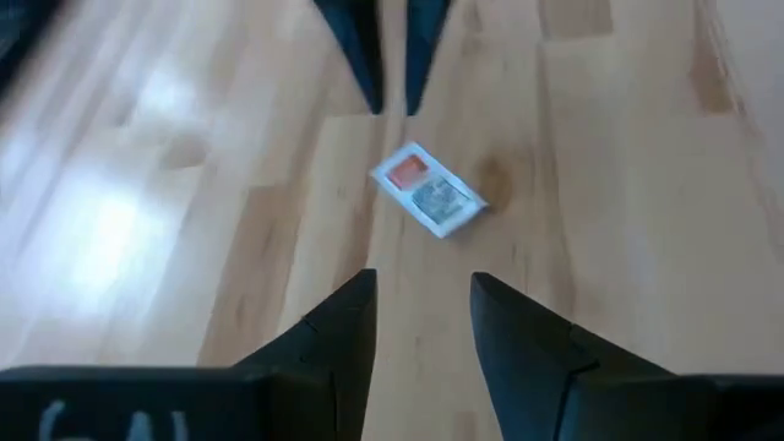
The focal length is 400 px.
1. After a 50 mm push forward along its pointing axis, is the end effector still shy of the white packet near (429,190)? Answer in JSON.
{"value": true}
